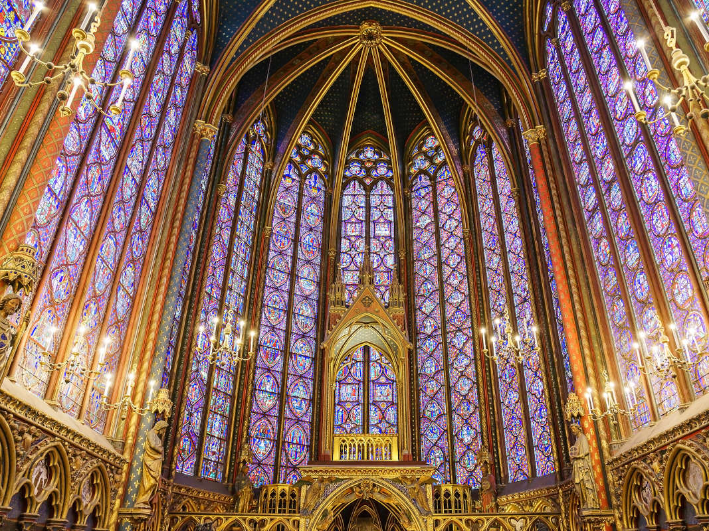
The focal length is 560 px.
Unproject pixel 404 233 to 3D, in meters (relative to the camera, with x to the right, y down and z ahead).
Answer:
(1.89, -1.19, 21.22)

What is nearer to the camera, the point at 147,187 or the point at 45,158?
the point at 45,158

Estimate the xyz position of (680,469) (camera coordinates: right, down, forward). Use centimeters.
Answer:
(531, 332, 901)

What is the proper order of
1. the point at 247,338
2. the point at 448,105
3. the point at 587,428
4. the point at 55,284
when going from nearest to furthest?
the point at 55,284, the point at 587,428, the point at 247,338, the point at 448,105

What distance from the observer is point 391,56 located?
20453mm

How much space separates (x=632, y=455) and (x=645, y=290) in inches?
121

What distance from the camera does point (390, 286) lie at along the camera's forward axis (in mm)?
17505

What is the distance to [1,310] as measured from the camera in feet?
22.6

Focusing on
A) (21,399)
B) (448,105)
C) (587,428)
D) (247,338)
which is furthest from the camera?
(448,105)

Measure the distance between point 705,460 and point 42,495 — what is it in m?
10.0

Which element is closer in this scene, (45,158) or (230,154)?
(45,158)

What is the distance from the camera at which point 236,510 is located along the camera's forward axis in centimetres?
1459

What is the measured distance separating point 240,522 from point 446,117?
16.0 meters

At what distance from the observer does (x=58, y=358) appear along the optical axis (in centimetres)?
962

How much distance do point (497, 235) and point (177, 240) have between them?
33.8 ft

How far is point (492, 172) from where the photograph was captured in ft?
64.0

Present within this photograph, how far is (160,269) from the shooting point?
512 inches

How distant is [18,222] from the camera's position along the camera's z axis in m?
7.56

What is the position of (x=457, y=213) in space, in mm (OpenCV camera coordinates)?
(3876, -1961, 21063)

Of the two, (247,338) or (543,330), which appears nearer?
(543,330)

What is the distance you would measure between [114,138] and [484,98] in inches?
501

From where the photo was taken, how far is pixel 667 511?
30.2ft

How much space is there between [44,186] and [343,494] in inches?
351
